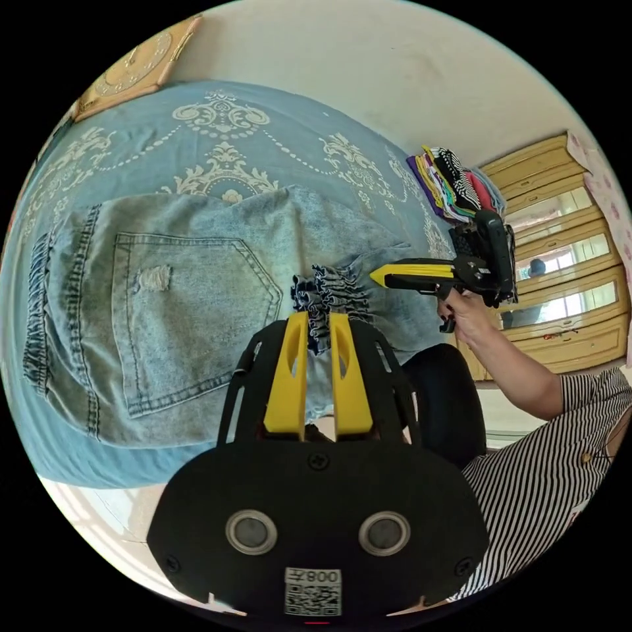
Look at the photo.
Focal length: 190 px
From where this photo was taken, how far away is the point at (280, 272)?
24.8 cm
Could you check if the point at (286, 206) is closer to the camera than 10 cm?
no
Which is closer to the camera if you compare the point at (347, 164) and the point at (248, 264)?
the point at (248, 264)
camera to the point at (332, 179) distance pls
36.8 cm
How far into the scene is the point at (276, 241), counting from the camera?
24.9 cm
